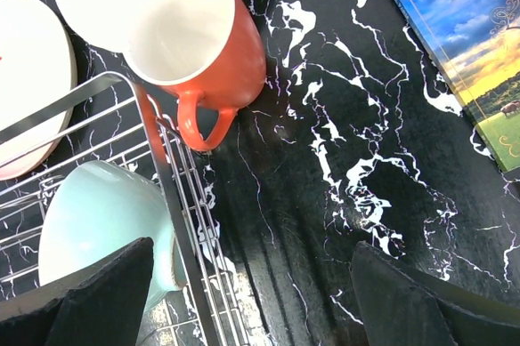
<question>Looking at this image, which object is farther from the gripper's fingertips: the white plate at (20, 69) or the pale green bowl at (105, 205)?</question>
<answer>The white plate</answer>
<question>hey, quick one: if someone slid the orange mug over to the white plate at (20, 69), would it be getting closer to the camera or farther from it?</question>
<answer>Farther</answer>
<question>With the orange mug as the fixed target, is the pale green bowl at (105, 205) moved down or up in the image?</question>
<answer>Up</answer>
